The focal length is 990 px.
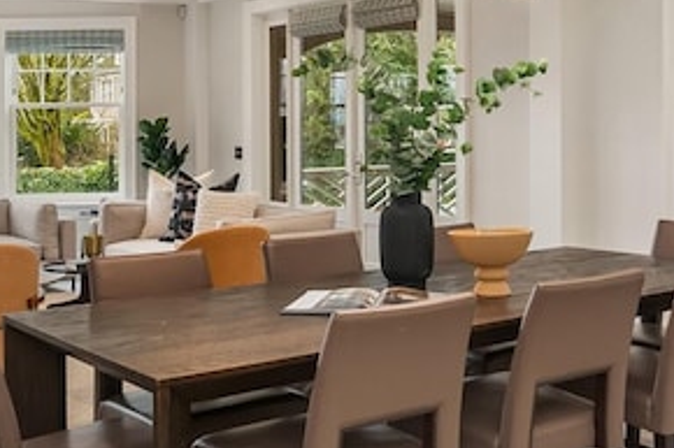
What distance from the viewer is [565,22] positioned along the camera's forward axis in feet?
17.8

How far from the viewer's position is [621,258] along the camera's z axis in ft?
12.4

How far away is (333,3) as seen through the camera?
25.1 ft

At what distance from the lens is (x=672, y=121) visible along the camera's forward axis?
16.8 feet

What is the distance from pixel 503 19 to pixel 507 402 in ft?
12.9

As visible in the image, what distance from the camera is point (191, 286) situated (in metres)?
3.25

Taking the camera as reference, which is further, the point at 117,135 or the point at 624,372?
the point at 117,135

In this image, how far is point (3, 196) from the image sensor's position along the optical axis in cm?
882

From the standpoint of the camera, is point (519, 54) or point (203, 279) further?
point (519, 54)

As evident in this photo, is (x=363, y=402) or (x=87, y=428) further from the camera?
(x=87, y=428)

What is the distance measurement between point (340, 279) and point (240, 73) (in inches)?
220

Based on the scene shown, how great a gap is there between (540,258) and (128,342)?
194 centimetres

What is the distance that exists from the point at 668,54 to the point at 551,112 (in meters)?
0.70

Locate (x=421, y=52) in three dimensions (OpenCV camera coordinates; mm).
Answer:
(589, -1197, 6826)

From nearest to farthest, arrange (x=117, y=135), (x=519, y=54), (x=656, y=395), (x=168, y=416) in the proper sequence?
(x=168, y=416) → (x=656, y=395) → (x=519, y=54) → (x=117, y=135)

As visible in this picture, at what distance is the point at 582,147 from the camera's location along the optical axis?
5528mm

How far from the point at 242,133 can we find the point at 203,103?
30.9 inches

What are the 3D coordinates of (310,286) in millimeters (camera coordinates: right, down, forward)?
(-87, 201, 3213)

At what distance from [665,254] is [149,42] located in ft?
20.6

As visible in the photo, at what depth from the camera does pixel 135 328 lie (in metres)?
2.54

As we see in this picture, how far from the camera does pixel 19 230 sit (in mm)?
7812

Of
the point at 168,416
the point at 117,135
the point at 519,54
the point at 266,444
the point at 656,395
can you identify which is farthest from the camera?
the point at 117,135

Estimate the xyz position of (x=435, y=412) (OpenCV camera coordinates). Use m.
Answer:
(0.24, 0.45, 2.38)
